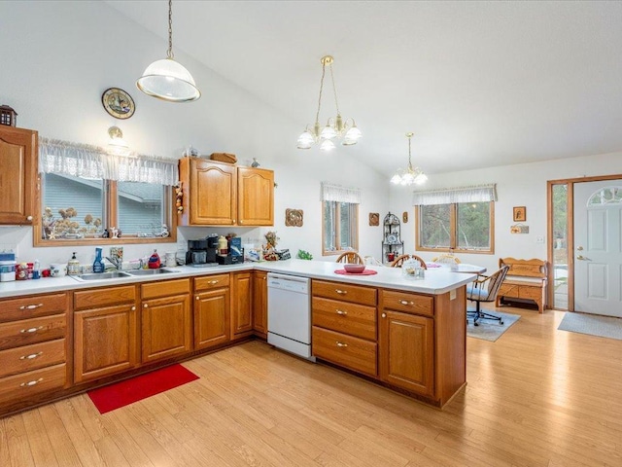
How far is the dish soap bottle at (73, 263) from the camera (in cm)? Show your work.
Endpoints: (73, 252), (74, 275)
True span ≈ 21.6 cm
Span in pixels = sqrt((74 - 73)^2 + (275 - 252)^2) = 23 px
Focal length ≈ 320 px
Depth = focal length * true span / span in pixels = 320 * 21.6 / 23 = 300.5 cm
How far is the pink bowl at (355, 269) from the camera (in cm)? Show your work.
Endpoints: (343, 268), (365, 269)
True span ≈ 21.3 cm
Span in pixels = sqrt((365 - 343)^2 + (269 - 268)^2) = 22 px
Depth = focal length * true span / span in pixels = 320 * 21.3 / 22 = 309.8 cm
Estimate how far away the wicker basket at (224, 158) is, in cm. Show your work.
Endpoints: (210, 154), (237, 159)
True span ≈ 33.7 cm
Span in pixels = sqrt((237 - 210)^2 + (159 - 154)^2) = 27 px
Depth = focal length * true span / span in pixels = 320 * 33.7 / 27 = 399.4 cm
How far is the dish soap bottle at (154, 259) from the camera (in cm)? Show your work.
Endpoints: (154, 250), (154, 269)
True span ≈ 21.1 cm
Span in pixels = 269 - 250 = 19 px
Depth = focal length * true span / span in pixels = 320 * 21.1 / 19 = 355.4 cm
